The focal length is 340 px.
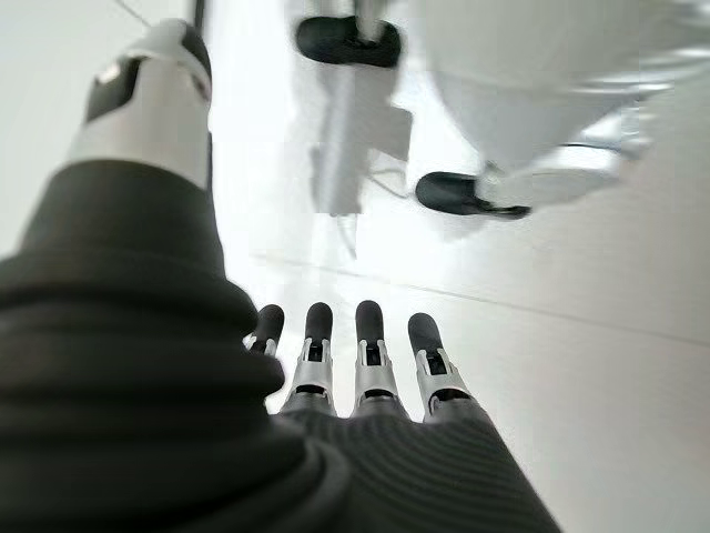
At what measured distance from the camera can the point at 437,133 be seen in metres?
0.60

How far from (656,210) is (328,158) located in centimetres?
54.7

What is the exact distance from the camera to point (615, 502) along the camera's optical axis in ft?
2.16

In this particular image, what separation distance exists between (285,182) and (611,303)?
0.60 m

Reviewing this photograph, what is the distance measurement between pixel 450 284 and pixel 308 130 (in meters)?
0.37

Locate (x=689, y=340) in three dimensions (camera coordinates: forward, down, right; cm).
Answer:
(61.3, 16.1, 61.4)

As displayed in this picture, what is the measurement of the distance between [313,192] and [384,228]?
0.14 metres

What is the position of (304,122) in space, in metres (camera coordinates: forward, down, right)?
(0.601, -0.213, -0.046)

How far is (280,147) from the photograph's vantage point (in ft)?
1.99

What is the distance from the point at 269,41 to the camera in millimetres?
591

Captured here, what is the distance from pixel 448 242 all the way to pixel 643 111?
0.36 m

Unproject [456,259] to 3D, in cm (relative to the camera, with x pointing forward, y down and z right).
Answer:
(62.0, 2.3, 22.2)

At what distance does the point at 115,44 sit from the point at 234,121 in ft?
0.72

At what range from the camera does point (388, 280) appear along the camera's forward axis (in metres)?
0.63

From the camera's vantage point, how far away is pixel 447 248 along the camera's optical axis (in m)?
0.62

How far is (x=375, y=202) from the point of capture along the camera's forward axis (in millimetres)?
615

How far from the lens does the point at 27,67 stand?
12.08 inches

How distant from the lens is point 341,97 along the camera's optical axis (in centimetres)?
59.4
